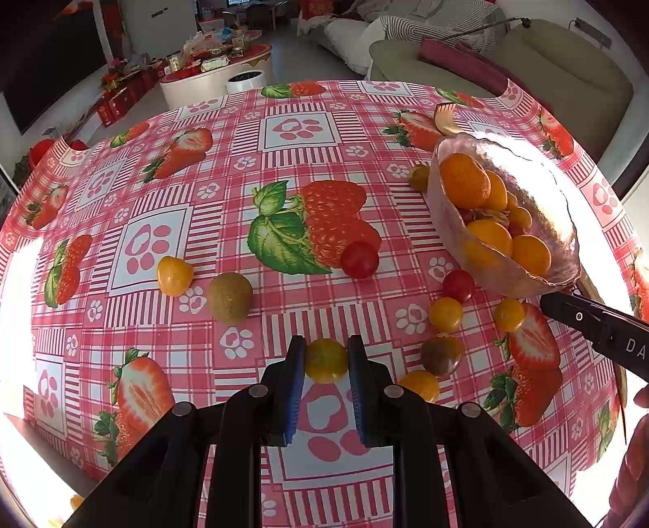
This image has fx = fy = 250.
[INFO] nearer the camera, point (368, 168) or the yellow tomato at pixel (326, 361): yellow tomato at pixel (326, 361)
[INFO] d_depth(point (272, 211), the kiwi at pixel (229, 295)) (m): 0.05
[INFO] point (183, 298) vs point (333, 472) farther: point (183, 298)
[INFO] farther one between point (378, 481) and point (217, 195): point (217, 195)
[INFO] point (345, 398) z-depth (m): 0.11
